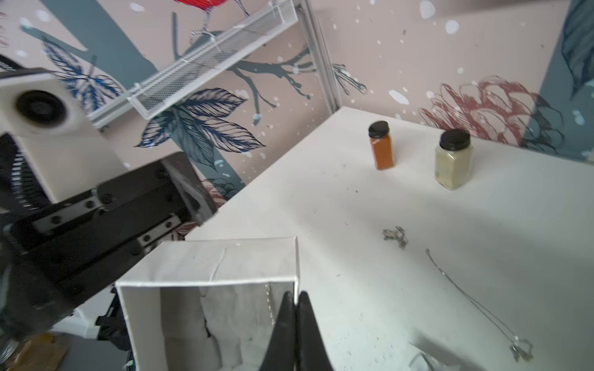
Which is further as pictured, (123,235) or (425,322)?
(425,322)

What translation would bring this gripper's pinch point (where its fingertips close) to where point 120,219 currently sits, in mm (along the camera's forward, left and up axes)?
(78, 146, 22)

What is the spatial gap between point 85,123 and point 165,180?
0.064 meters

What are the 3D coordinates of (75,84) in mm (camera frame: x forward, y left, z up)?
(468, 496, 207)

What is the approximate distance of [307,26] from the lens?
0.664m

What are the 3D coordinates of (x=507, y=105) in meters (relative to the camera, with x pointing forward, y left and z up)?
(0.415, -0.424, 0.144)

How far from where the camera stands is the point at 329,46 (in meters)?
0.696

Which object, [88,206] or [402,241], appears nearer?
[88,206]

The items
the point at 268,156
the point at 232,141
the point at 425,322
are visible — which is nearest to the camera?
the point at 425,322

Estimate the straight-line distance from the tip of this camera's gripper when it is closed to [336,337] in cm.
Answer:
30.4

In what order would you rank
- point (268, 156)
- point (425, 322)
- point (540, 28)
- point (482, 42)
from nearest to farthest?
point (425, 322) → point (540, 28) → point (482, 42) → point (268, 156)

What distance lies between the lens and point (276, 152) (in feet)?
2.624

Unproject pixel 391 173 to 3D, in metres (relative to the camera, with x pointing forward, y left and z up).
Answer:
(0.496, -0.228, 0.021)

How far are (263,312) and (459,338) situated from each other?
311 millimetres

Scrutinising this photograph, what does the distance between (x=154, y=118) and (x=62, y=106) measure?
19.64 inches

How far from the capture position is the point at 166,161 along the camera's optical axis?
0.591 feet

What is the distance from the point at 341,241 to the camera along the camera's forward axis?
436 mm

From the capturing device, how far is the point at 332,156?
2.056 ft

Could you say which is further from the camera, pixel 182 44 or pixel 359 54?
pixel 359 54

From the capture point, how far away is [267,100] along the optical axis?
70.9cm

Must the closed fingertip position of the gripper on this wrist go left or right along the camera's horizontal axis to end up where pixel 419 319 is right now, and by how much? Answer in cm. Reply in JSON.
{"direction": "right", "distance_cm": 18.1}

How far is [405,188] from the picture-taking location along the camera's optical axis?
456 mm

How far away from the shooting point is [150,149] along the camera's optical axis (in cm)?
58.7

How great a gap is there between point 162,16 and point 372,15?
0.515 meters

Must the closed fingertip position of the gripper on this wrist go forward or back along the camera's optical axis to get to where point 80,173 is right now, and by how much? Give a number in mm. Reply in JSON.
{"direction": "forward", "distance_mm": 63}

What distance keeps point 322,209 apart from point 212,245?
0.424 m

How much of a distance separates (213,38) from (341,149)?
0.444 meters
